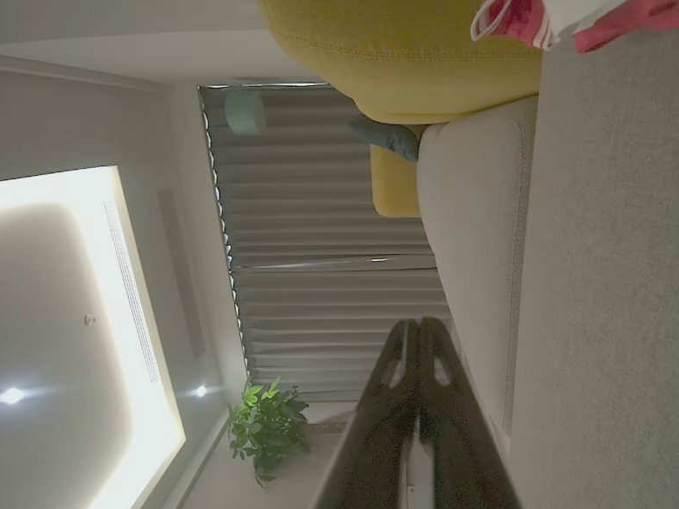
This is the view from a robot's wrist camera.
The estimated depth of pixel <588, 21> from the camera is 6.4 in.
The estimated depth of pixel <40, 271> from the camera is 106.8 in.
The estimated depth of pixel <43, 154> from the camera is 104.4 in.
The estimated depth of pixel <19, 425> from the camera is 97.7 in.
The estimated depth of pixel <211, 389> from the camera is 171.0 in.
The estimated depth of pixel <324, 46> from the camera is 20.6 in.
